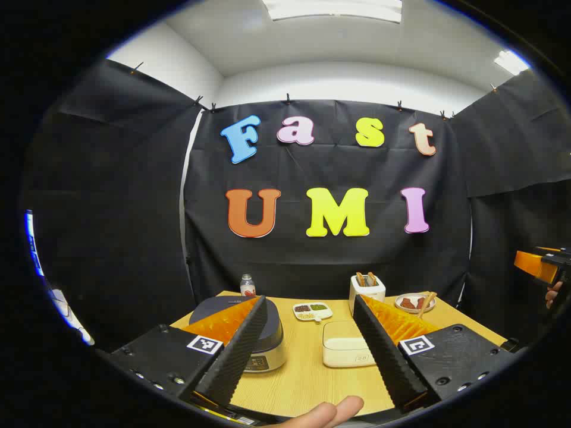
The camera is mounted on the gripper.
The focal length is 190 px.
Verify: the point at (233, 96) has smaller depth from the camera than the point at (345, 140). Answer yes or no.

No

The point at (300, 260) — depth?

It's 92.2 cm away.

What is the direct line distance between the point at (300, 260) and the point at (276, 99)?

Close to 118.1 cm.

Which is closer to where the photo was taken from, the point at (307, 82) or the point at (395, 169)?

The point at (395, 169).

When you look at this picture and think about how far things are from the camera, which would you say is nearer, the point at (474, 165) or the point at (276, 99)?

The point at (474, 165) is closer to the camera.

